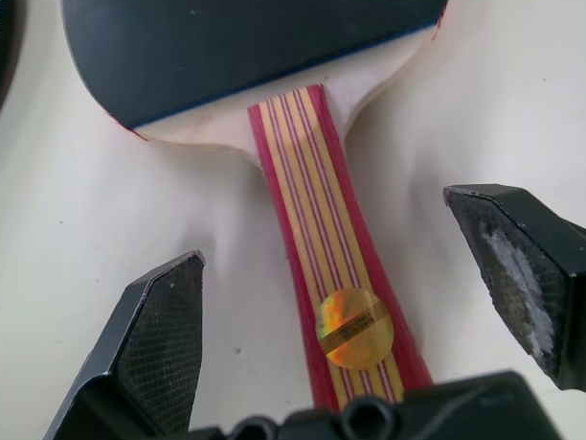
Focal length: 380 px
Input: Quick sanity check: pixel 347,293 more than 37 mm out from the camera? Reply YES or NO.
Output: YES
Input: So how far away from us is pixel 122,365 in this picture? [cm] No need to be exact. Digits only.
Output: 6
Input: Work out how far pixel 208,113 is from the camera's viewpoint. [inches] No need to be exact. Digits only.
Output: 4
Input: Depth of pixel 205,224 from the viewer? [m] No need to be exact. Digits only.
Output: 0.12
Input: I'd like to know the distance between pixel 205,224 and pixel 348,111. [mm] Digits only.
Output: 58
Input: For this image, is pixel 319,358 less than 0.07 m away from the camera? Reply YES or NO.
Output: NO
